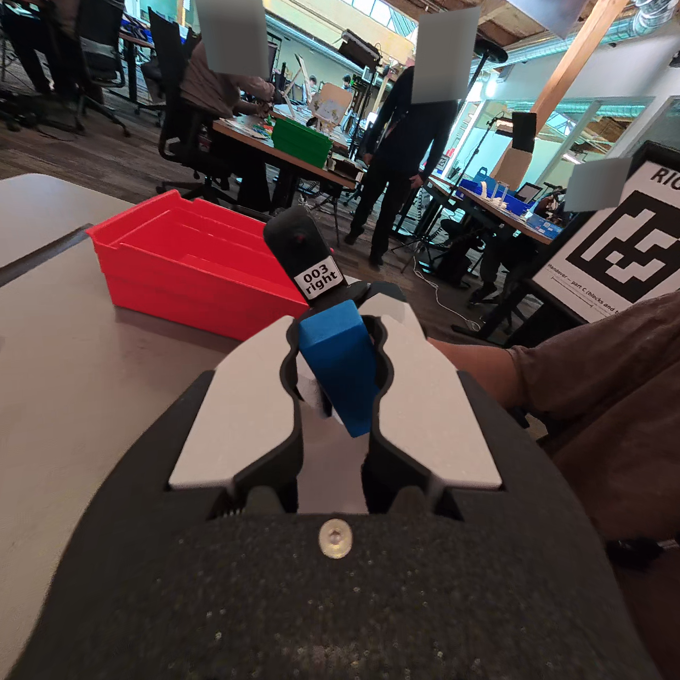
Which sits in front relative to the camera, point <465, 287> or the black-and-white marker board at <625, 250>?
The nearer one is the black-and-white marker board at <625, 250>.

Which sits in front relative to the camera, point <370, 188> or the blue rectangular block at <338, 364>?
The nearer one is the blue rectangular block at <338, 364>.

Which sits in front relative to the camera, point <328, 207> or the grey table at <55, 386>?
The nearer one is the grey table at <55, 386>.

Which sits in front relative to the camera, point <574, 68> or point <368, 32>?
The nearer one is point <574, 68>.

